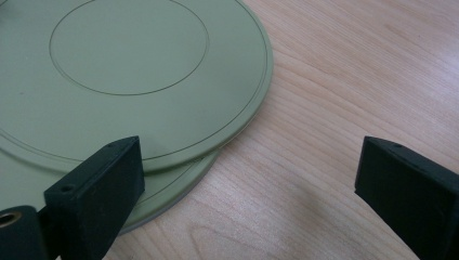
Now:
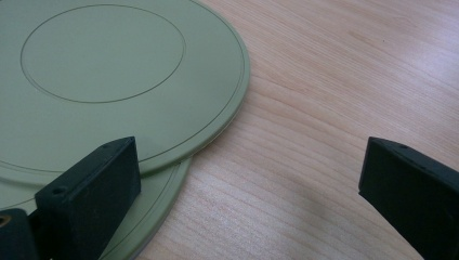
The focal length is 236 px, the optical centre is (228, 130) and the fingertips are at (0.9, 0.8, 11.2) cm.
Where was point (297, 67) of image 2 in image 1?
[332, 53]
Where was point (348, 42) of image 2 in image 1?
[383, 35]
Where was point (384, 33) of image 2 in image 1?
[421, 28]
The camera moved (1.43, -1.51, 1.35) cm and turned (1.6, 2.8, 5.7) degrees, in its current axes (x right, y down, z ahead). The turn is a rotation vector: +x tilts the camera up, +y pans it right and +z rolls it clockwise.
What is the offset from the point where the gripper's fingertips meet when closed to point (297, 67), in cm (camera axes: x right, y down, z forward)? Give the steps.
Match in image 1: (332, 53)
Lens distortion: small, but the shift is too small to rely on once the turn is undone
Estimated depth ≈ 16.5 cm
Right of the camera = (x - centre x) × depth / focal length = (297 - 228) × 16.5 / 236 = 4.8 cm
Down from the camera = (y - centre y) × depth / focal length = (67 - 130) × 16.5 / 236 = -4.4 cm
Offset = (right, down, depth) - fingertips = (4.8, -4.4, 16.5) - (0.9, 0.8, 11.2) = (3.9, -5.2, 5.3) cm
Would the fingertips close on that exact spot? no
